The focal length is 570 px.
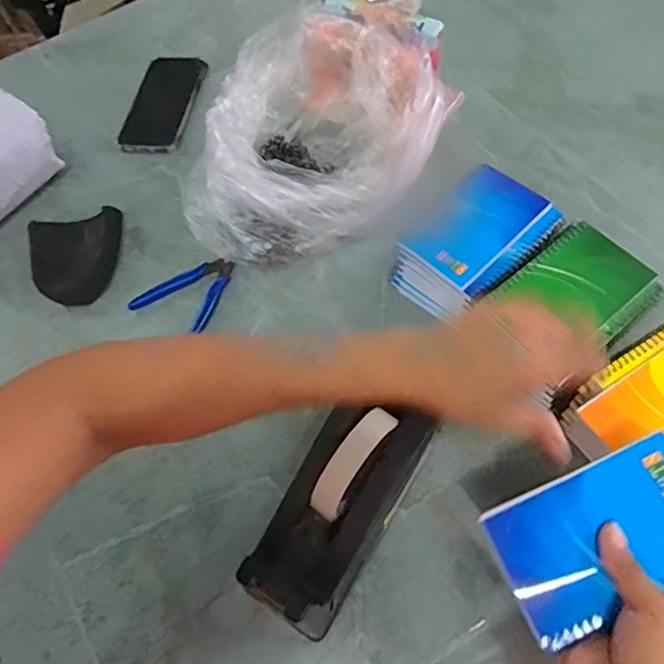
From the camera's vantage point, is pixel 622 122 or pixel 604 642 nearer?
pixel 604 642

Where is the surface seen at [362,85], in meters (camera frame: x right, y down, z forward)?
(0.033, -0.265, 0.603)

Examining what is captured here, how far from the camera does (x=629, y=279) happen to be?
1.542ft

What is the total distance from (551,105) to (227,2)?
0.526 meters

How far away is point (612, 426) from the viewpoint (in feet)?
1.384

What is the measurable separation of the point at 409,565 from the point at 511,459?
0.127 m

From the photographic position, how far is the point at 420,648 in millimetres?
454

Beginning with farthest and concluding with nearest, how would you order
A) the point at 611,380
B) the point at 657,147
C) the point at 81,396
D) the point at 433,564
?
the point at 657,147 > the point at 433,564 > the point at 611,380 > the point at 81,396

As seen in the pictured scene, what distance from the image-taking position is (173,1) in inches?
35.16

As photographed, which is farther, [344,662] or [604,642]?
[344,662]

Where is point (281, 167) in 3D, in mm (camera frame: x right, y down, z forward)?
(-46, -154, 528)

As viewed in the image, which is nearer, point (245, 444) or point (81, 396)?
point (81, 396)

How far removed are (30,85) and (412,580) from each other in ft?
2.726

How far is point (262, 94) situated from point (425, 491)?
46.2 centimetres

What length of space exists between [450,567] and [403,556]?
0.126 feet

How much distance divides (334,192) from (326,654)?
0.393 meters

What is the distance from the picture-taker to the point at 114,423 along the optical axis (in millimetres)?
329

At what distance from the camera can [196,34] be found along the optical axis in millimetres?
881

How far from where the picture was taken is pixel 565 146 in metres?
0.675

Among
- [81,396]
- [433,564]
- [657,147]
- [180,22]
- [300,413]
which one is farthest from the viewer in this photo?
[180,22]

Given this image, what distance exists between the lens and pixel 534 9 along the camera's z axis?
803 mm

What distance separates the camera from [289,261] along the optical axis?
62.1 cm

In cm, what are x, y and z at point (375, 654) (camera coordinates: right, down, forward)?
(3.4, 24.8, 45.7)
